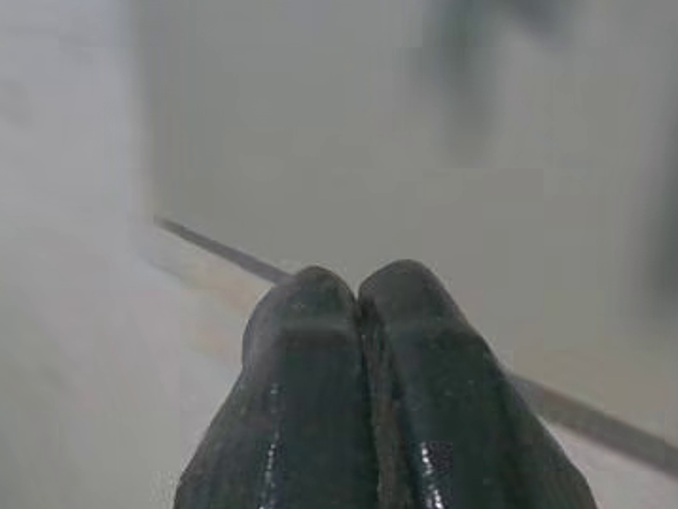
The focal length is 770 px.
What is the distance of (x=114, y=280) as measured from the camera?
334mm

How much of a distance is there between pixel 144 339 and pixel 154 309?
0.084ft

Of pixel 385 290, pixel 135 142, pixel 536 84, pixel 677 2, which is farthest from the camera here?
pixel 135 142

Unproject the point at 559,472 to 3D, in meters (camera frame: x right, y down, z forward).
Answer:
(0.019, 0.019, 0.066)

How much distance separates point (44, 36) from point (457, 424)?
0.970ft

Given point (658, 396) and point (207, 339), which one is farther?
point (207, 339)

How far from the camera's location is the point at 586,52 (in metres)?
0.133

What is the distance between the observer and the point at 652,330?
14.2 centimetres

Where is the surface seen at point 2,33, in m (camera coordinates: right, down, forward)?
(-0.155, -0.102, 0.346)

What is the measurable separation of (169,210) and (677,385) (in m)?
0.181

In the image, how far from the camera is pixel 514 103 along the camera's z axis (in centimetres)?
14.7

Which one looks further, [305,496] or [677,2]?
[677,2]

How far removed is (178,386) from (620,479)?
19.8 centimetres

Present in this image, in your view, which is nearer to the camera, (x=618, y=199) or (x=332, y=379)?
(x=332, y=379)

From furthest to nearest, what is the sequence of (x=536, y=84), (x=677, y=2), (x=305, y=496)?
(x=536, y=84) > (x=677, y=2) > (x=305, y=496)

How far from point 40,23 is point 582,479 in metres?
0.301

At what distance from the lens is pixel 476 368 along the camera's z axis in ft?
0.235

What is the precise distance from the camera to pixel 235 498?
0.060m

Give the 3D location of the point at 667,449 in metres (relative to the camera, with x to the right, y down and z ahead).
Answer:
(0.062, 0.037, 0.149)

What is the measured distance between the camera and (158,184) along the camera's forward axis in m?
0.271

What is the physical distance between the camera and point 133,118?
10.61 inches

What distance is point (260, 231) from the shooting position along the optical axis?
22.8cm
